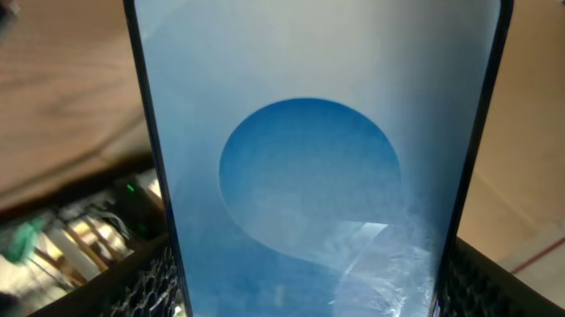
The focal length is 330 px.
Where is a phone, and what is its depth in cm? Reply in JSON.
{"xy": [317, 61], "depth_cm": 6.8}
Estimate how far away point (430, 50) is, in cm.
6.6
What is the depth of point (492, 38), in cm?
6.5
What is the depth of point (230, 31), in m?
0.067
